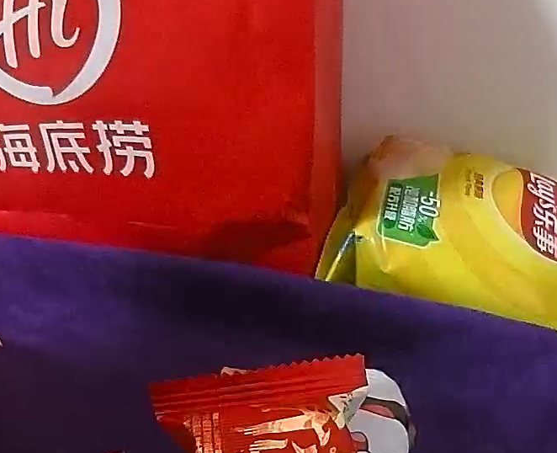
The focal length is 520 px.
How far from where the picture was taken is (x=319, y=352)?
21.8 cm

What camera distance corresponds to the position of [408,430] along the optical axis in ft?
0.449

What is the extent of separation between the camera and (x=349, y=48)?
28.0 cm

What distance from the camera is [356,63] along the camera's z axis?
28.5cm

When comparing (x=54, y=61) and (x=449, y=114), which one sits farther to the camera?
(x=449, y=114)

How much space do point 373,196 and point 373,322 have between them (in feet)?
0.219

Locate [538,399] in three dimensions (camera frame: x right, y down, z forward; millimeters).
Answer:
(103, 63, 177)

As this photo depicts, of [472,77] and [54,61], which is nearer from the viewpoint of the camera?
[54,61]

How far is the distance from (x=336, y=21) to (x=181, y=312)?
14.8 centimetres

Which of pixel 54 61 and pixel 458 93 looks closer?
pixel 54 61

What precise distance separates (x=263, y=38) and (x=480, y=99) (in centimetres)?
16.2

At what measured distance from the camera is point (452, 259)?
224mm

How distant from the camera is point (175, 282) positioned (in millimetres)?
233

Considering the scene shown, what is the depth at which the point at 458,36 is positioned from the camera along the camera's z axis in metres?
0.261

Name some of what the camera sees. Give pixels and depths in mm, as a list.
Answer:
- red paper bag (124, 43): 181 mm

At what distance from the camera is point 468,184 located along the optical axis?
0.254m

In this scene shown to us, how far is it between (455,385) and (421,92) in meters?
0.169

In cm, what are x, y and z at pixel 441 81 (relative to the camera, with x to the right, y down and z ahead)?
(8.9, -8.7, 27.9)
